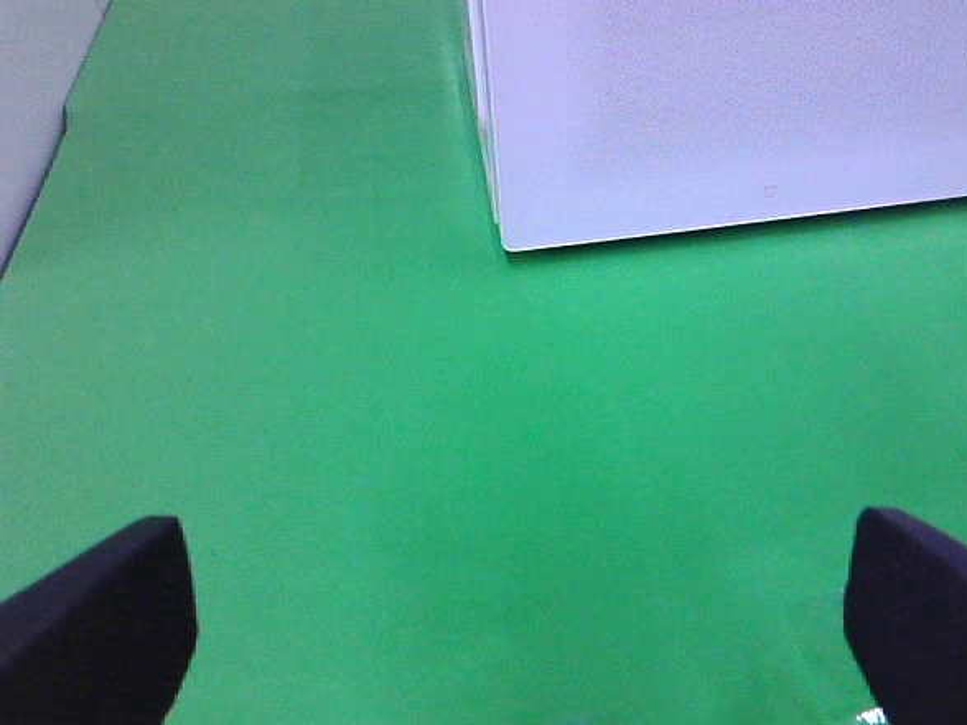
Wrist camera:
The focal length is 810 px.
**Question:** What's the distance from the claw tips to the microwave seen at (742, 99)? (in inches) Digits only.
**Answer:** 15.5

